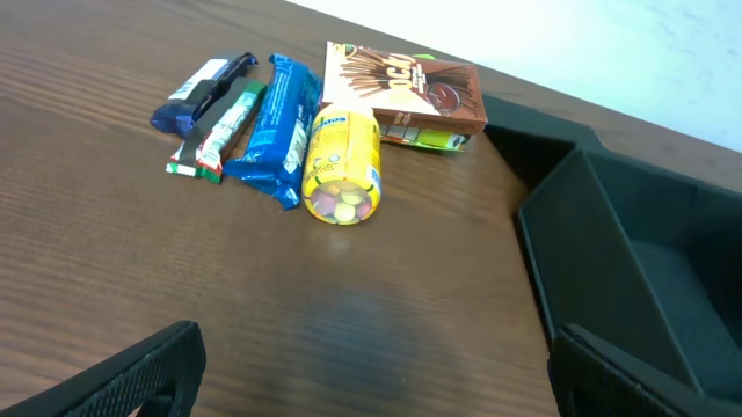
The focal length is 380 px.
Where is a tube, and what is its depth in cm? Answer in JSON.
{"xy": [340, 174], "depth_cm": 25.4}
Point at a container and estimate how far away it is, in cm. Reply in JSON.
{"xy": [649, 232], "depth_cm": 36.0}
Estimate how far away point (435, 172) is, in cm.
37.2
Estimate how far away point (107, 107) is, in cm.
30.0
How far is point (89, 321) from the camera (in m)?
0.198
